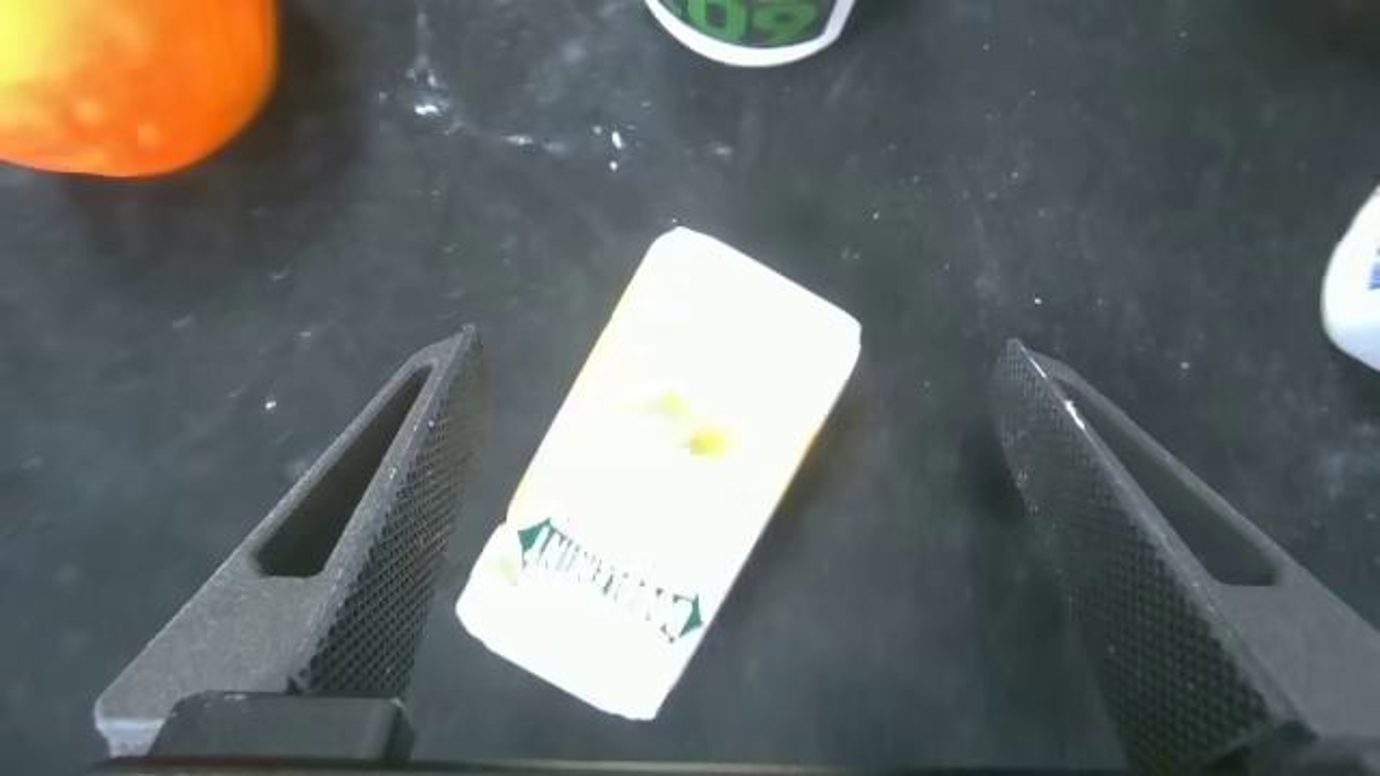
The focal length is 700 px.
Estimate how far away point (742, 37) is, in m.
0.142
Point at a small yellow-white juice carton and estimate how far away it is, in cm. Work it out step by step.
Location: (669, 496)
Opposite edges: (544, 680), (772, 272)
Size in the image = sqrt((772 - 544)**2 + (680 - 272)**2) = 467 px
Actual size ~ 8.0 cm
Distance = focal length * actual size / size in the image = 700 * 8.0 / 467 = 12.0 cm
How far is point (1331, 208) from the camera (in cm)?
15.5
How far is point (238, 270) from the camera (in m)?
0.160
